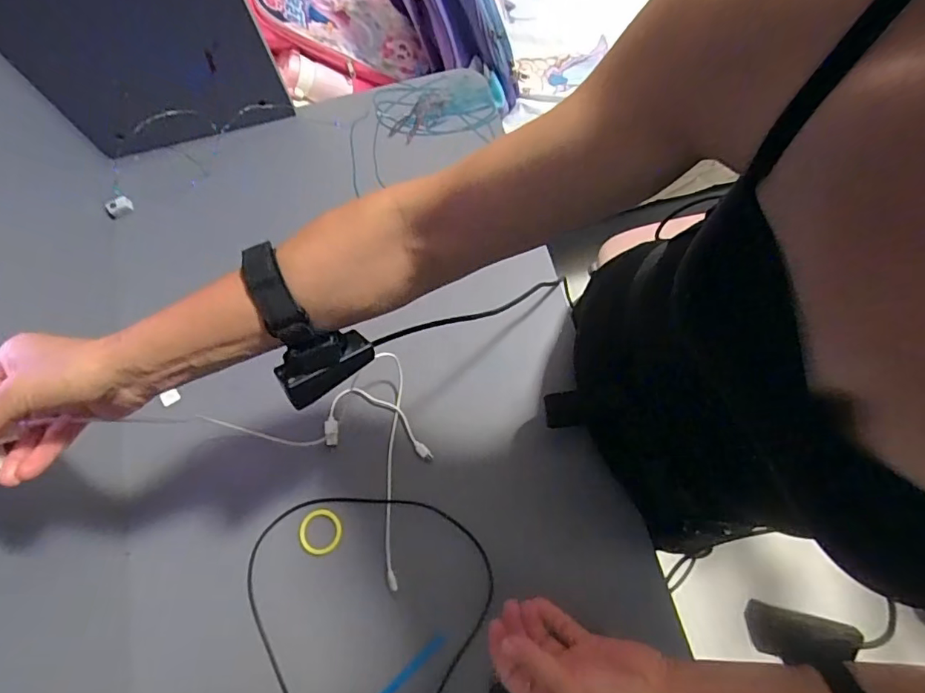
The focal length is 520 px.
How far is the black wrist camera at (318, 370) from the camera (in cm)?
37.5
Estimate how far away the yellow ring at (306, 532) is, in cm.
54.6
